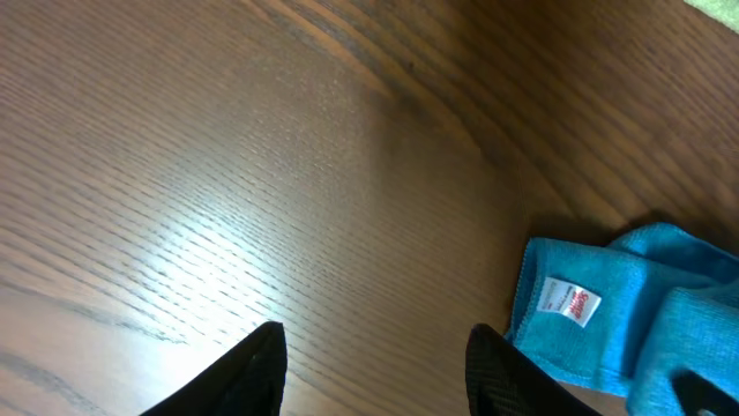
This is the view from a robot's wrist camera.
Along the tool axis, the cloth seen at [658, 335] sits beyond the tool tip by 0.084 meters.
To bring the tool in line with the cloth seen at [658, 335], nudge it right.
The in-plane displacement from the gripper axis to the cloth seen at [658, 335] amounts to 0.160 meters right and 0.082 meters down.
